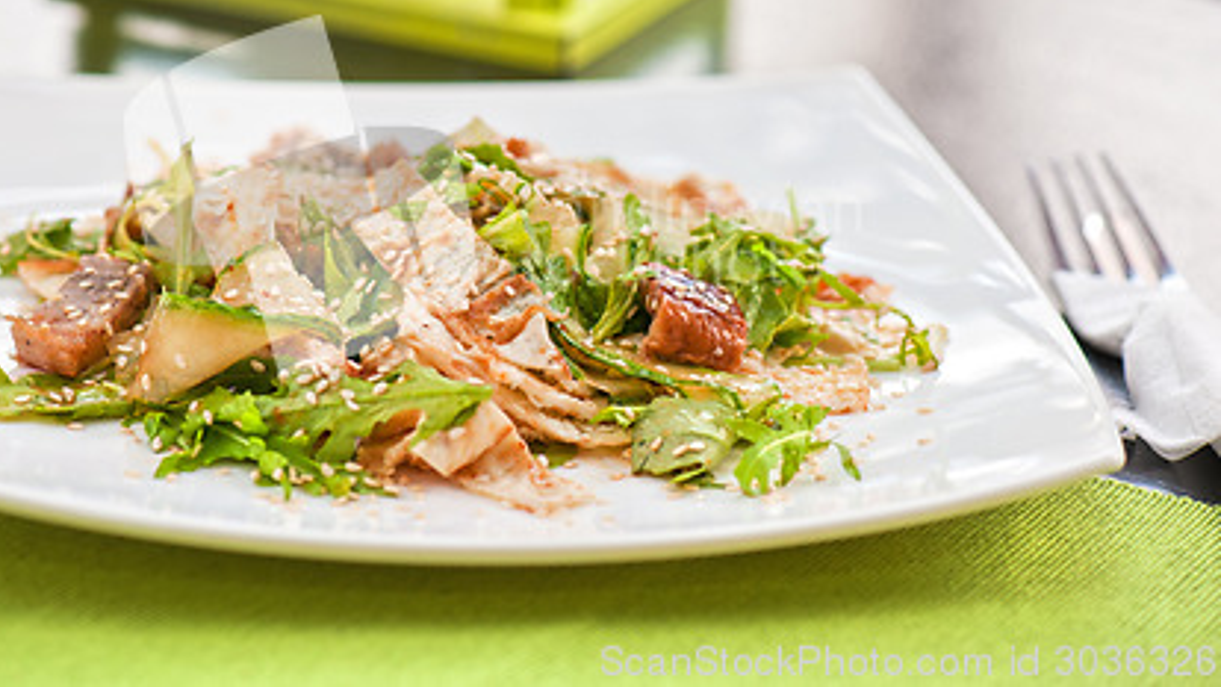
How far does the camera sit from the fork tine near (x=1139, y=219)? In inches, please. 27
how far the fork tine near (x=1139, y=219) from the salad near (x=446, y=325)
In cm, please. 20
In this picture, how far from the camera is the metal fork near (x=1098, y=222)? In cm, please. 68
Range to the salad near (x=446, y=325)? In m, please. 0.55
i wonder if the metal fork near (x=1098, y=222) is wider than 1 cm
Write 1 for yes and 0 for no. 1
